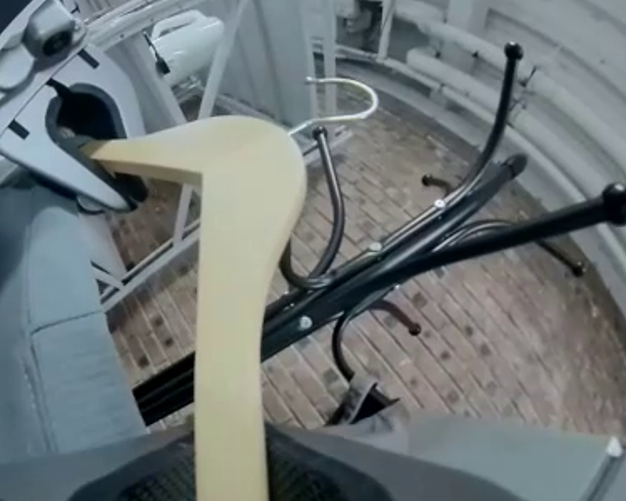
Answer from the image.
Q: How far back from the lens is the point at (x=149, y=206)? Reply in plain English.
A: The point at (x=149, y=206) sits 920 millimeters from the camera.
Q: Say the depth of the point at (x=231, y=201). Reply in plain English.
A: Measured from the camera, the point at (x=231, y=201) is 108 millimeters away.
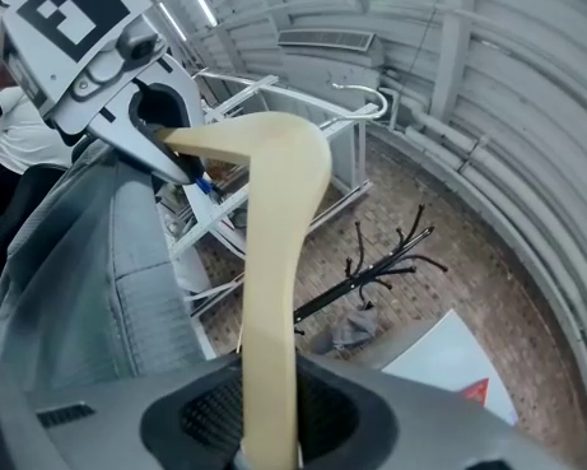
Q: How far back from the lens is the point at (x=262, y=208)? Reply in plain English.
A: The point at (x=262, y=208) sits 106 millimeters from the camera.
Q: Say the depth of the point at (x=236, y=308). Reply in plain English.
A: Measured from the camera, the point at (x=236, y=308) is 1252 millimeters away.
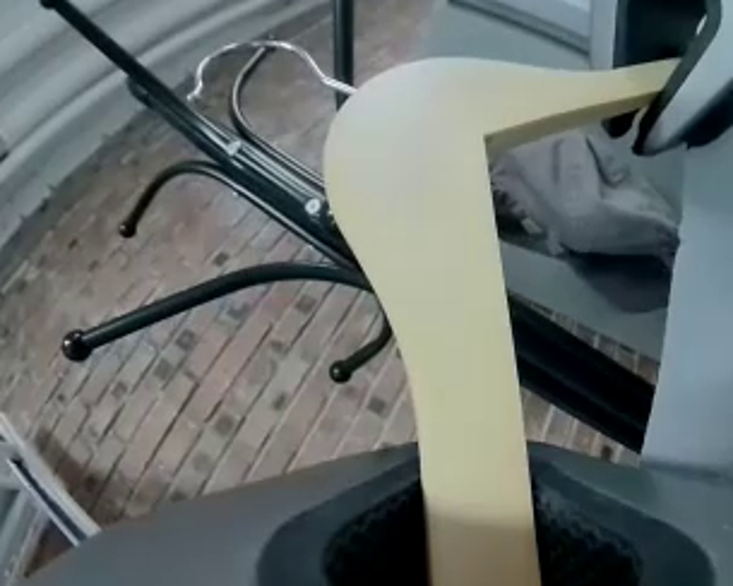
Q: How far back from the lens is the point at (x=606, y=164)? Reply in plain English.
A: The point at (x=606, y=164) sits 252 millimeters from the camera.
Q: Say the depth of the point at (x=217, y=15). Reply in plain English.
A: Measured from the camera, the point at (x=217, y=15) is 1074 millimeters away.
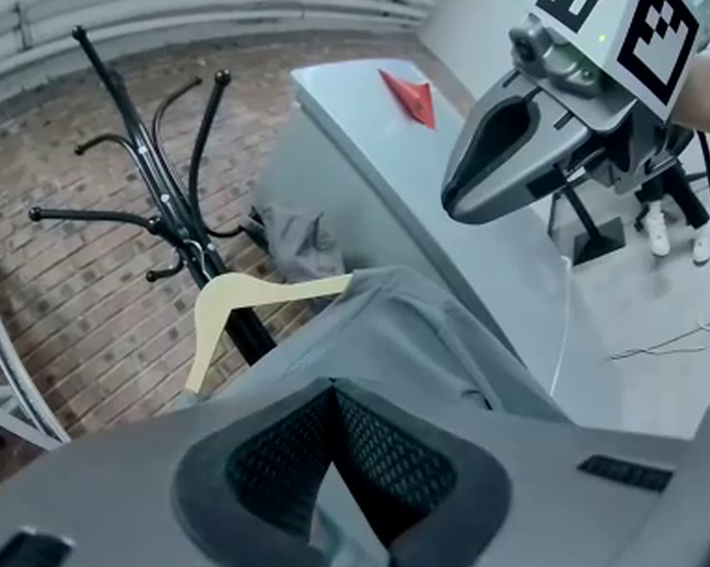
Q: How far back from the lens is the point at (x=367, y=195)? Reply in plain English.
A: The point at (x=367, y=195) sits 497 millimeters from the camera.
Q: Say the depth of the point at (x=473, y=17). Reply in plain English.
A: Measured from the camera, the point at (x=473, y=17) is 2055 millimeters away.
